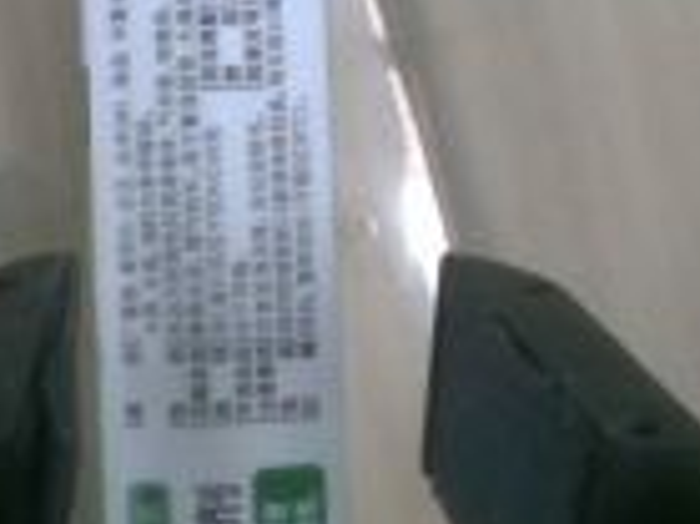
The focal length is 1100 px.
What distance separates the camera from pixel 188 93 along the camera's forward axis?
12.0 cm

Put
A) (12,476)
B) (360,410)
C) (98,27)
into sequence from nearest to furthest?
(12,476)
(98,27)
(360,410)

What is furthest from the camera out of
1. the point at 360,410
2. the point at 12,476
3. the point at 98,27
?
the point at 360,410

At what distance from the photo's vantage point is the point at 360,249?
228 mm

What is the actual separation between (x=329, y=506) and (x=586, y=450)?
0.177ft

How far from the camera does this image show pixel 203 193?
12.1 cm

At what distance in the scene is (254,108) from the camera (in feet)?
0.40

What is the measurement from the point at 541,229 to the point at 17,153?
0.355 ft

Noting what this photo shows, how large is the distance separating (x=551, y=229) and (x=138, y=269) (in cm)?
13.2

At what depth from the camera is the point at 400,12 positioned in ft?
0.75

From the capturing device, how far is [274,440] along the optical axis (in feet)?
0.41

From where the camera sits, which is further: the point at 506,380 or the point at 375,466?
the point at 375,466

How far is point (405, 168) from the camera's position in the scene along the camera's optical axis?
0.23 meters

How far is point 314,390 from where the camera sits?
4.91 inches

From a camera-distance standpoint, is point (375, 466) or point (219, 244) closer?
point (219, 244)

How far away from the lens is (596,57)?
236mm

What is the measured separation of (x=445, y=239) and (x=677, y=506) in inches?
6.15

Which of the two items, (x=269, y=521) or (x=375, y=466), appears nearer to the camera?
(x=269, y=521)

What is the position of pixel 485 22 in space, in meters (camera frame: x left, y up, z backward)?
(-0.026, 0.049, -0.231)

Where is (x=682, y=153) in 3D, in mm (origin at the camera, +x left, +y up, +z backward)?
(-66, 22, -241)

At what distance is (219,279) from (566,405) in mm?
51

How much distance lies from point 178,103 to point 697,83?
5.94 inches

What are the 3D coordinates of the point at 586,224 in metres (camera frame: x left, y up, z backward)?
(-0.047, 0.008, -0.237)
